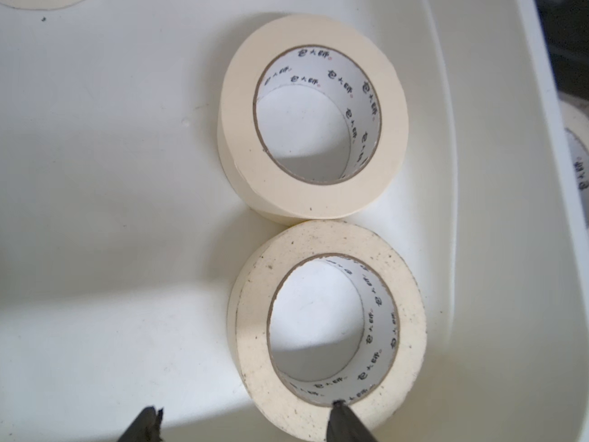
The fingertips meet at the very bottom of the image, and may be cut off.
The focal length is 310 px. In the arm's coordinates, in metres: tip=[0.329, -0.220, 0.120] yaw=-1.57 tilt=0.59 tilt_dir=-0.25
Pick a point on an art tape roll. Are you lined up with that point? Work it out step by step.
Art tape roll: pixel (372, 383)
Where the gripper would land: (223, 353)
Error right in the picture ≈ 0.085 m
Error up in the picture ≈ -0.012 m
Picture right, in the arm's axes = (cos(yaw), sin(yaw)) = (cos(-1.57), sin(-1.57)) = (0.001, -1.000)
Picture up, in the arm's axes = (-sin(yaw), cos(yaw)) = (1.000, 0.001)
Move = error right × picture right + error up × picture up = 0.085 × (0.001, -1.000) + (-0.012) × (1.000, 0.001) = (-0.012, -0.085) m
New position = tip + move = (0.329, -0.220) + (-0.012, -0.085) = (0.317, -0.305) m
Length of the move = √((-0.012)² + (-0.085)²) = 0.086 m
Lined up (within 0.02 m)? 0.086 ≥ 0.02, so no
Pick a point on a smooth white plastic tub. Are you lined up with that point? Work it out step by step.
Smooth white plastic tub: pixel (40, 233)
Where the gripper would land: (223, 353)
Error right in the picture ≈ -0.111 m
Error up in the picture ≈ 0.071 m
Picture right, in the arm's axes = (cos(yaw), sin(yaw)) = (cos(-1.57), sin(-1.57)) = (0.001, -1.000)
Picture up, in the arm's axes = (-sin(yaw), cos(yaw)) = (1.000, 0.001)
Move = error right × picture right + error up × picture up = -0.111 × (0.001, -1.000) + 0.071 × (1.000, 0.001) = (0.071, 0.111) m
New position = tip + move = (0.329, -0.220) + (0.071, 0.111) = (0.400, -0.109) m
Length of the move = √(0.071² + 0.111²) = 0.132 m
Lined up (within 0.02 m)? 0.132 ≥ 0.02, so no
